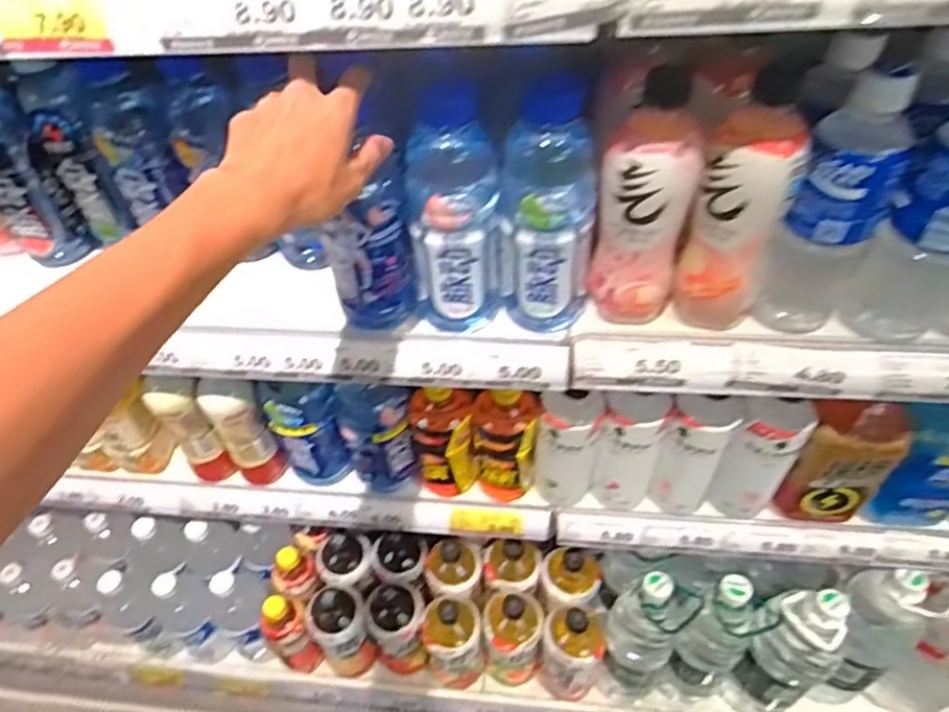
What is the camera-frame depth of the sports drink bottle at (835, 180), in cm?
47.3
